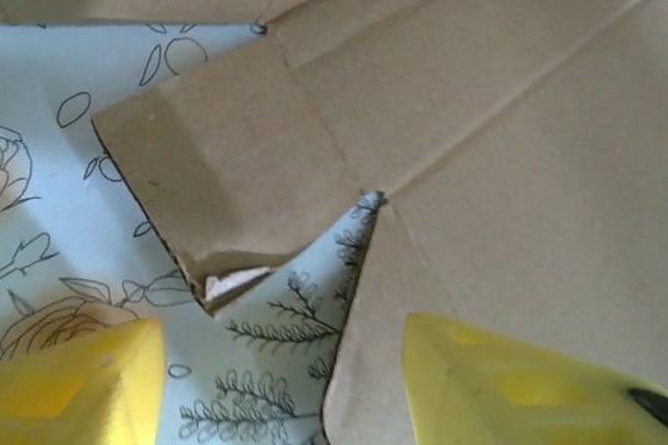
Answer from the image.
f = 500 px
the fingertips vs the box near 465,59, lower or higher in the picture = lower
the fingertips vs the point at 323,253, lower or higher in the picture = lower
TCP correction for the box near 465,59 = 2.0 inches to the right, 1.4 inches up
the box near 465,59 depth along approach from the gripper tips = 2.7 inches
